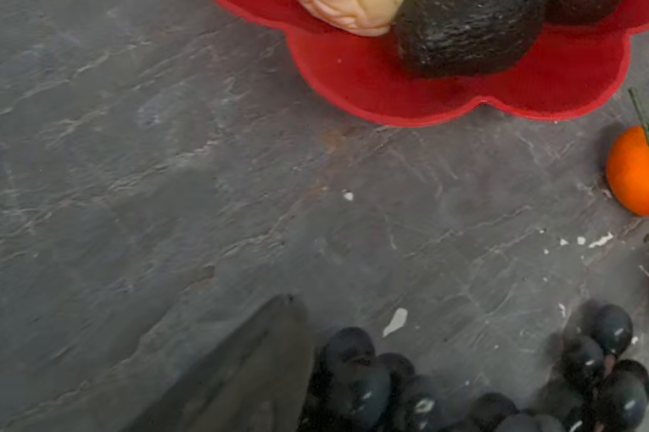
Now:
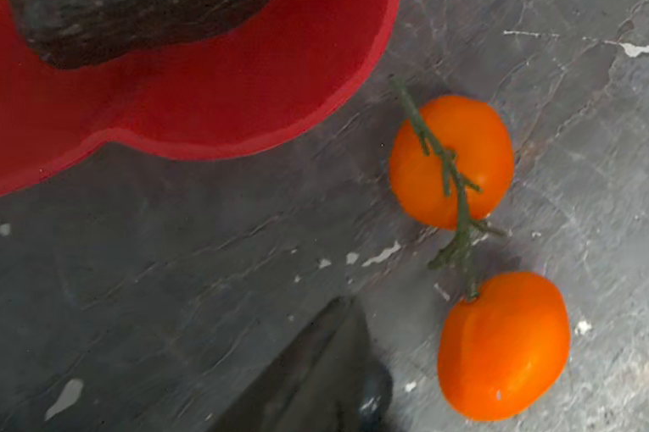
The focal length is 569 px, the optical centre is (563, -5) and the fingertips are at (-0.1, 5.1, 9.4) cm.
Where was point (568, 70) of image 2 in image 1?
out of view
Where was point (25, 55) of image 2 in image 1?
[386, 71]
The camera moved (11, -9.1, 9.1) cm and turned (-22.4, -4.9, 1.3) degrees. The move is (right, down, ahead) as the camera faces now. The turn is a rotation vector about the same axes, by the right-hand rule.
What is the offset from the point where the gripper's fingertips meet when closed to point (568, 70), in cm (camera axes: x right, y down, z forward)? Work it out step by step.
Same point in image 1: out of view, so can't triangulate
Estimated depth ≈ 24.0 cm
Right of the camera ≈ 0.2 cm
Down from the camera ≈ 3.0 cm
From the fingertips = (right, down, depth) - fingertips = (0.2, 3.0, 24.0) - (-0.1, 5.1, 9.4) = (0.3, -2.1, 14.6) cm
Would closing now pinch that exact spot? no
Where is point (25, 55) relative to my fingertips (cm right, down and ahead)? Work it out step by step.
Same point in image 1: (386, 71)
Lens distortion: small
Without the rotation = (386, 71) rotated by (22.4, 4.9, -1.3) degrees = (434, -151)
Disparity in x = 434 - 25 = 409 px
Pixels from centre = 434 - 563 = -129 px
Depth = (focal length * move right - pixels from centre * move ahead) / disparity = (569 * 11 - (-129) * 9.1) / 409 = (6259 - (-1173.9)) / 409 = 7432.9 / 409 = 18.2 cm
Right of the camera = (x - centre x) * depth / focal length = (25 - 563) * 18.2 / 569 = -17.2 cm
Down from the camera = (y - centre y) * depth / focal length = (55 - (-5)) * 18.2 / 569 = 1.9 cm
From the fingertips = (right, down, depth) - fingertips = (-17.2, 1.9, 18.2) - (-0.1, 5.1, 9.4) = (-17.1, -3.2, 8.8) cm
Would closing now pinch that exact spot? no
